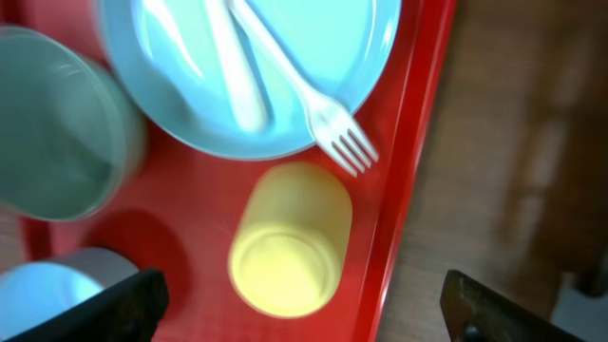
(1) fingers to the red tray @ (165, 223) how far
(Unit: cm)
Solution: About 19.1 cm from the red tray @ (165, 223).
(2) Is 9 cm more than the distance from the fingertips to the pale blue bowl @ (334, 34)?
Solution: Nope.
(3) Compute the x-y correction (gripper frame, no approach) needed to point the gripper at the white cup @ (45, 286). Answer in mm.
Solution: Go 203 mm left and 113 mm down.
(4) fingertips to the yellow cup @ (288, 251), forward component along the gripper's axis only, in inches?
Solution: It's 1.8 in.
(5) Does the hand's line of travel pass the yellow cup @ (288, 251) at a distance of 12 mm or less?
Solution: Nope.
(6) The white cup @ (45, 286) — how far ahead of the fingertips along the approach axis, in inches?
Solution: Around 4.3 in forward.
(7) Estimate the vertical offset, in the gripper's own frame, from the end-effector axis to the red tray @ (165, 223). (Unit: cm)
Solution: Move 7.3 cm down.
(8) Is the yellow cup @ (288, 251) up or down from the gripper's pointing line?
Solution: It's down.
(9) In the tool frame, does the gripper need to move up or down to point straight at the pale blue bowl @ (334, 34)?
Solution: Move the gripper up.
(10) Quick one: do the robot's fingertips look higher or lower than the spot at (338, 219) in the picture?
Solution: The robot's fingertips are lower in the picture.
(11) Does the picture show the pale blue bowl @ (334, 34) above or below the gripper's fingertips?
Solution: The pale blue bowl @ (334, 34) appears above the gripper's fingertips in the picture.
